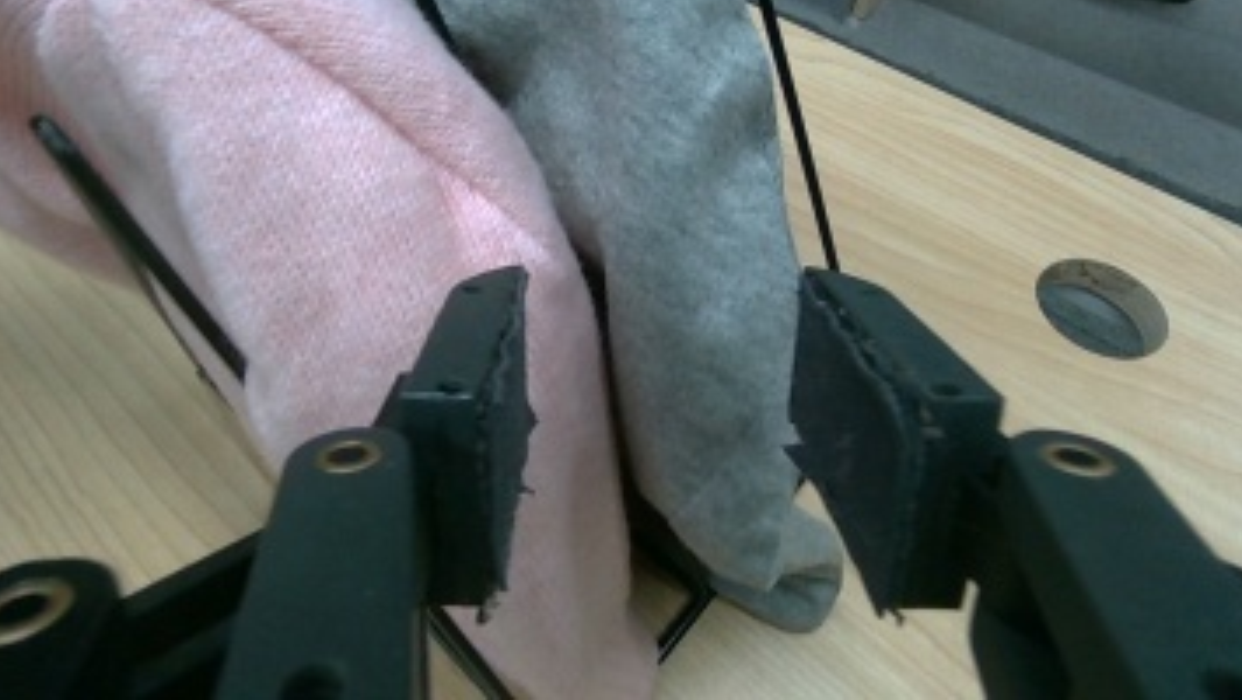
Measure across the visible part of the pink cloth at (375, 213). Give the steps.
Real size ≈ 5.5 cm
Endpoints: (250, 356), (481, 94)
Size in pixels = √((481 − 250)² + (356 − 94)²) = 349 px
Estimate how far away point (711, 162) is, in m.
0.13
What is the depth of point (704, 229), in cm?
12.8
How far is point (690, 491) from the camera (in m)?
0.14
